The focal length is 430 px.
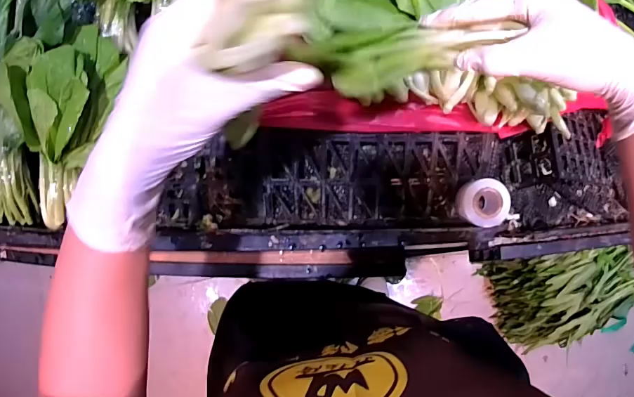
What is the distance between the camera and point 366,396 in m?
0.23

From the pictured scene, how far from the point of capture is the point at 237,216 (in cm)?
55.2

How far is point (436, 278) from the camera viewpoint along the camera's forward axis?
1293mm

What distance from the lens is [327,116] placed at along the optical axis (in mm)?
486

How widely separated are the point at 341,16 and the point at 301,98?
0.502ft

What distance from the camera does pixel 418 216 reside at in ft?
1.85

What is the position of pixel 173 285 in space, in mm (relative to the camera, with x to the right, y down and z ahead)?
(-443, 260, 1247)

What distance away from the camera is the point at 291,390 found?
24.0cm

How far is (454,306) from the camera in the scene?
4.249 feet

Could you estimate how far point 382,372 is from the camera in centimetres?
25.1

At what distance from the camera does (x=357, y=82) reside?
1.004ft

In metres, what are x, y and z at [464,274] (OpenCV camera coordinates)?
(0.455, 0.244, 1.291)

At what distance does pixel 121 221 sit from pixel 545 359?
1470mm

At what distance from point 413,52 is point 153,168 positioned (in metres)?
0.18

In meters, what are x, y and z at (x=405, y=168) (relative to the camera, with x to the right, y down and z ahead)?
(0.111, -0.038, 0.536)
